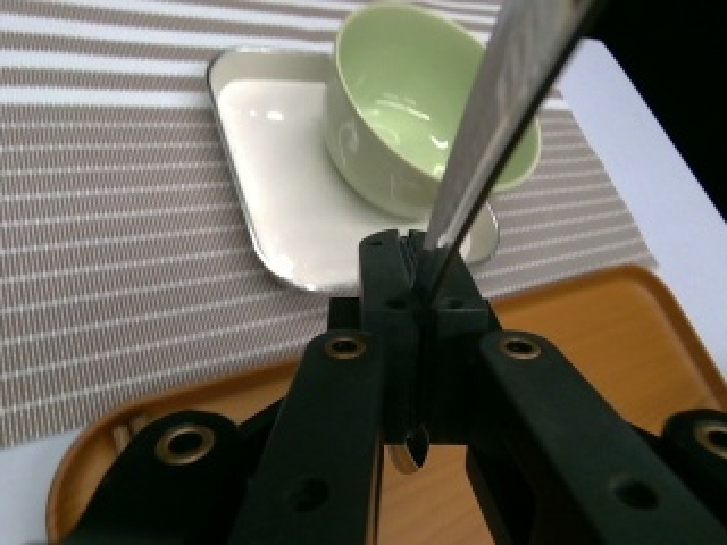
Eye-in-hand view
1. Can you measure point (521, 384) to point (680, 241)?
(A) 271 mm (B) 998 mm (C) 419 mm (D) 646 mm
C
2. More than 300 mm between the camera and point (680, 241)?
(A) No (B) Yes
B
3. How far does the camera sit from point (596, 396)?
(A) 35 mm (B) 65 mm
B
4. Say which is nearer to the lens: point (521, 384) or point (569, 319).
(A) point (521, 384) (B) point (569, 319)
A
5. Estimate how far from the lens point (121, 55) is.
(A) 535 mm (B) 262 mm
B
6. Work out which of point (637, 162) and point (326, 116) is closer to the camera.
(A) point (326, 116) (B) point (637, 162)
A
